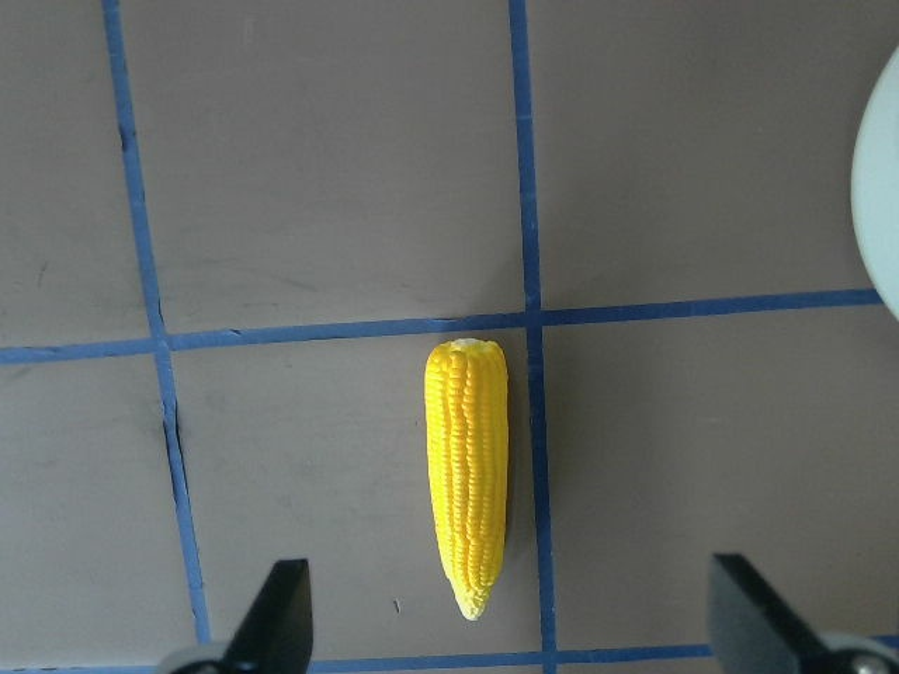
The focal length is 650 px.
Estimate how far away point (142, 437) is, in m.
0.432
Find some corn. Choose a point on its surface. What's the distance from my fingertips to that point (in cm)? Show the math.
Where the fingertips would meet: at (503, 572), depth ≈ 16.0 cm
Corn: at (467, 389), depth ≈ 36.9 cm
Ahead = object depth − fingertip depth = 36.9 − 16.0 = 20.9 cm
Right of the fingertips ≈ -0.5 cm
Down from the fingertips ≈ -2.8 cm
Distance = √(ahead² + right² + down²) = √(20.9² + (-0.5)² + (-2.8)²) = 21.1 cm
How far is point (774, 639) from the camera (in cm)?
11.4
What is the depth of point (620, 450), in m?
0.422
